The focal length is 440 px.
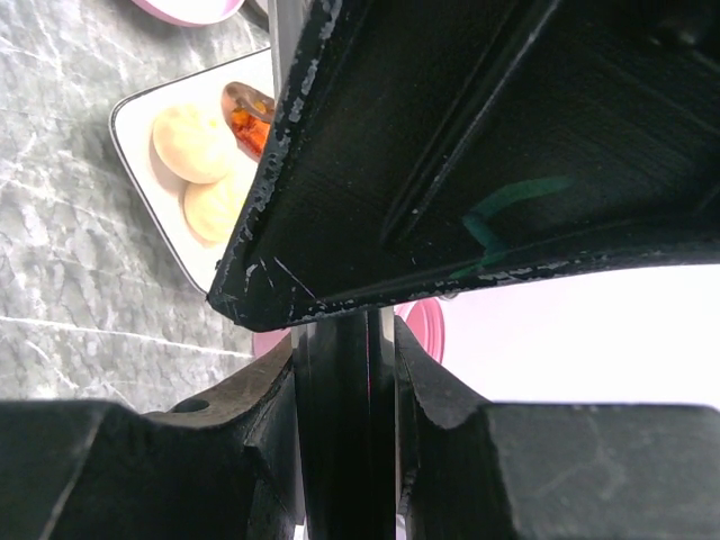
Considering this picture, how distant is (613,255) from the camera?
0.06 meters

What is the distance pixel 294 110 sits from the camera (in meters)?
0.06

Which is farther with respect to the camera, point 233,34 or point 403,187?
point 233,34

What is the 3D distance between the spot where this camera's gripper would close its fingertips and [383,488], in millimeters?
63

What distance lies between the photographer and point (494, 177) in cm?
6.6

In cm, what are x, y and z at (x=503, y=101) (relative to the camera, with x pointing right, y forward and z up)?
(1.9, 6.1, 2.3)

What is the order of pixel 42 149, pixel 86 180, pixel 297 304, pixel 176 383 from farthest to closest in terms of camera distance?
pixel 176 383 → pixel 86 180 → pixel 42 149 → pixel 297 304

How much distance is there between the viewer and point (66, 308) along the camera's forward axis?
0.29m

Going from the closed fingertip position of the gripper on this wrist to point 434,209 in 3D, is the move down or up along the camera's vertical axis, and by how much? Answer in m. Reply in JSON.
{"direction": "up", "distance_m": 0.027}

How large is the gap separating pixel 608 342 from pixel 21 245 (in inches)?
24.84

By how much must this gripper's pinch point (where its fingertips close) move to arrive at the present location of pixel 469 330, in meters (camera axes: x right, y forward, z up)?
(0.163, 0.539, -0.079)

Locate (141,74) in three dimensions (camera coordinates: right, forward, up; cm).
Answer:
(-16.5, 31.8, 14.0)

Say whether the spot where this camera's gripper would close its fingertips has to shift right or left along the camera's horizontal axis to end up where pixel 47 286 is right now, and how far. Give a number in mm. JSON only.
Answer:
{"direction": "left", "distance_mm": 197}

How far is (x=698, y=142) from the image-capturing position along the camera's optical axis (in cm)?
5.8

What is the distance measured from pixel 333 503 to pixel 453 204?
0.07m

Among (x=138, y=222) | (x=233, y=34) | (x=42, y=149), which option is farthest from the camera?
(x=233, y=34)

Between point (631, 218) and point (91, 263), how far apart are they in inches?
12.80

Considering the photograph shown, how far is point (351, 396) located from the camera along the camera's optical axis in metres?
0.09

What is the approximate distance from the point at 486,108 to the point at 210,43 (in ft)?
1.24

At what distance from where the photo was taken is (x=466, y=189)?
6.7 cm

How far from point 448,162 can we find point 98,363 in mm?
322

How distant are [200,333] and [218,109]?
188mm

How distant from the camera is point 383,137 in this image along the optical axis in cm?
6.5

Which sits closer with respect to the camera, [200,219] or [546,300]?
[200,219]

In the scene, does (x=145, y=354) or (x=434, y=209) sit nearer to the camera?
(x=434, y=209)

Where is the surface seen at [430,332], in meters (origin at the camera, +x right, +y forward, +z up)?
(0.061, 0.436, -0.064)

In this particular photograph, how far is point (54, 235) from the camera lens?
0.909 feet
